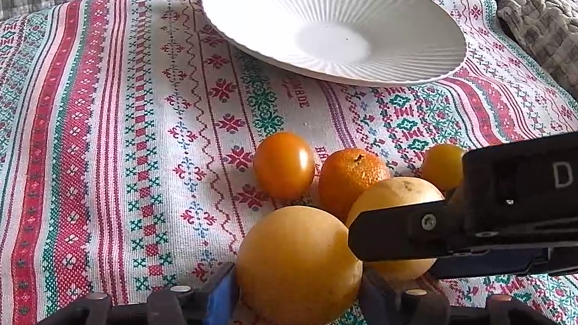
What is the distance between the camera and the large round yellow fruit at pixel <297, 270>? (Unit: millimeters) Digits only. 128
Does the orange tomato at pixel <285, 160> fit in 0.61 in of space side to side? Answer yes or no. no
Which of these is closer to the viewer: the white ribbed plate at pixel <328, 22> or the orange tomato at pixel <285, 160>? orange tomato
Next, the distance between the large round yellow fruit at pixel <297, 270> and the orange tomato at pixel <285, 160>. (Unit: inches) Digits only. 3
